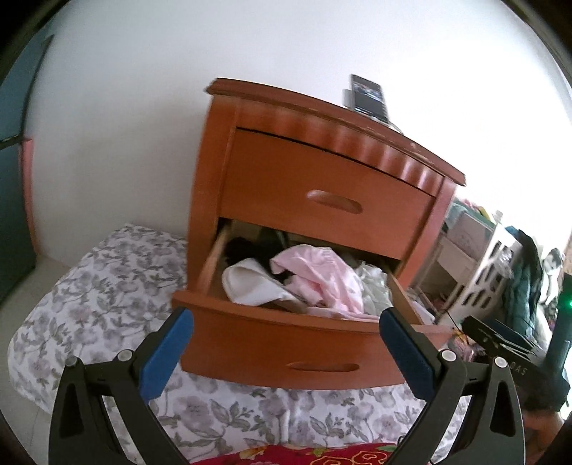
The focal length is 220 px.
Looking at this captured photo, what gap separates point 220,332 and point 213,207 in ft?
0.695

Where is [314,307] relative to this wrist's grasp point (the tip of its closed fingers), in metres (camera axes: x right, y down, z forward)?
(0.039, 0.046, 0.147)

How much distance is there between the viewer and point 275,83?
0.550 meters

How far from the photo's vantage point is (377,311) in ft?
1.069

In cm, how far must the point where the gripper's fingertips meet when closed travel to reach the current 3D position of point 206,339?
13.6

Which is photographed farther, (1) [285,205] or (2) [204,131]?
(1) [285,205]

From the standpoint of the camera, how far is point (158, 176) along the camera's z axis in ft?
2.195

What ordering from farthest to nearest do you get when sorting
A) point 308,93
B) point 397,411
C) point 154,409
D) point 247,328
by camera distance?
point 308,93, point 397,411, point 154,409, point 247,328

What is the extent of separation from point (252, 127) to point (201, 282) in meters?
0.233

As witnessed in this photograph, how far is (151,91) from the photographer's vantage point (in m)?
0.514

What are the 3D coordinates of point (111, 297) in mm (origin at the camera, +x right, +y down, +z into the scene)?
(-447, 132, 421)

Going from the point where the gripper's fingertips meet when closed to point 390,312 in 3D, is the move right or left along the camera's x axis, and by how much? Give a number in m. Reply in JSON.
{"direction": "right", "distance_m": 0.056}

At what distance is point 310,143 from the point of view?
308 mm

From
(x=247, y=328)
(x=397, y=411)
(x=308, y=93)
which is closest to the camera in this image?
(x=247, y=328)

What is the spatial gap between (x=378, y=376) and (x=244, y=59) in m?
0.871

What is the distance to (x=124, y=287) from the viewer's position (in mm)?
466

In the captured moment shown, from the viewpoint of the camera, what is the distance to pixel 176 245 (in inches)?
27.71

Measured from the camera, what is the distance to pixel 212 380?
1.161 ft

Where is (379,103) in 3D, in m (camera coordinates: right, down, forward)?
(0.188, -0.281, 0.337)

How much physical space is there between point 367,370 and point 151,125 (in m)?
0.898

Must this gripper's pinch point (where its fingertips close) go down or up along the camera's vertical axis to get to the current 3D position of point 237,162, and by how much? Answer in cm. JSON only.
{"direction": "up", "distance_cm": 16.5}

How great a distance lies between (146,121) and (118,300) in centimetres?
59.9

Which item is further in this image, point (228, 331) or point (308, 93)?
point (308, 93)

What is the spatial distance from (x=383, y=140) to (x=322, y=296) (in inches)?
10.21

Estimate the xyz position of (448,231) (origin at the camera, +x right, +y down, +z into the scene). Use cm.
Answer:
(69.5, -6.1, 74.6)

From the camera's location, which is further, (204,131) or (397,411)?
(397,411)

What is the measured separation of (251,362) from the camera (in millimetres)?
234
